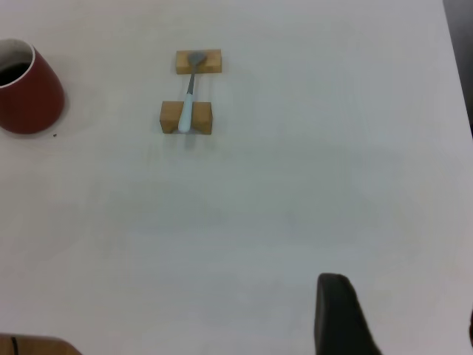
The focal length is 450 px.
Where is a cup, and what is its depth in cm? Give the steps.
Position in the image: (32, 100)
Edges: (32, 46), (32, 133)
Apparent size = 133 - 46 = 87 px
Actual size ≈ 10.8 cm
Distance = focal length · actual size / apparent size = 450 · 10.8 / 87 = 55.9 cm
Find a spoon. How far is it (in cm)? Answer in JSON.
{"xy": [188, 103], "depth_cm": 54.8}
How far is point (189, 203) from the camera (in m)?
0.526
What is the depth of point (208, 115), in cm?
55.0
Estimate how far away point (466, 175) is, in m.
0.533
